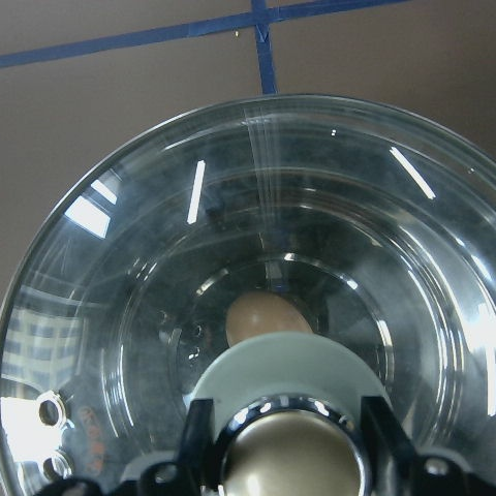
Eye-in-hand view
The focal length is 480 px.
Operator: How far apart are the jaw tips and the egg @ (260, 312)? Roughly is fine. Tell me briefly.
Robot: Distance from the claw tips to the egg @ (260, 312) is estimated at 10 cm.
